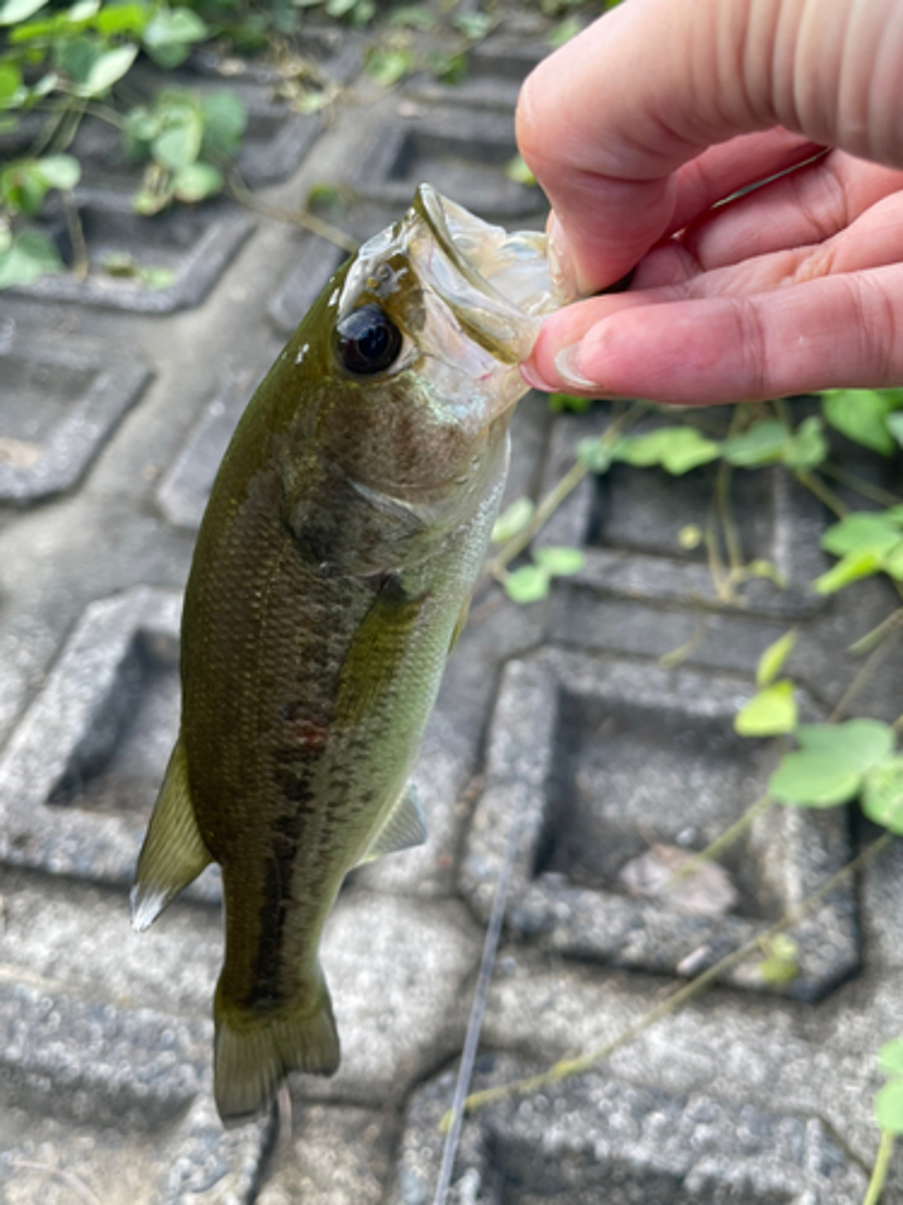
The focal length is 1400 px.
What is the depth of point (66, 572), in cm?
136.0
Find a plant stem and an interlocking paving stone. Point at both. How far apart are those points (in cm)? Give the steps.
Plant stem: pixel (675, 1001), depth ~ 101.3 cm
Interlocking paving stone: pixel (622, 801), depth ~ 117.3 cm
Offset across the image ~ 12.3 cm
Depth offset = 117.3 - 101.3 = 16.0 cm
Distance = sqrt(offset across the image**2 + depth offset**2) = sqrt(12.3**2 + 16.0**2) = 20.2 cm
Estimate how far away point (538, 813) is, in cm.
111.3
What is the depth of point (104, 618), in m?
1.290
